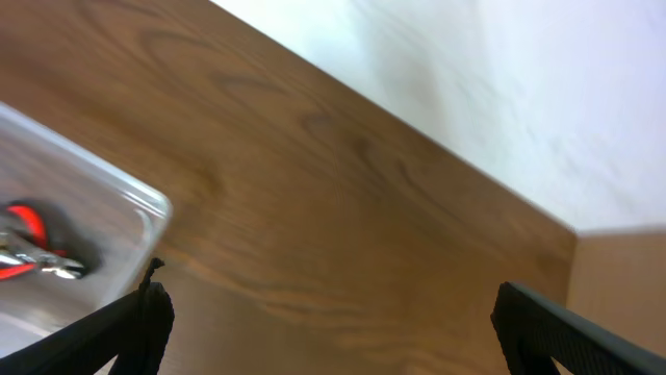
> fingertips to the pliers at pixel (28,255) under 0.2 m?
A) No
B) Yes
A
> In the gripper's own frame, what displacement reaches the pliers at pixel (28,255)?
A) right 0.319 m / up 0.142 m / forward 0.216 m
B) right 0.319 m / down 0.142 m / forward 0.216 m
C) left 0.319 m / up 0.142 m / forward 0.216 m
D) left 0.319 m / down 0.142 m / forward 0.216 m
D
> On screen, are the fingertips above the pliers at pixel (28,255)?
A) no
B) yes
A
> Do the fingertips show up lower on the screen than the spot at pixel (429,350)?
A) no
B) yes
A
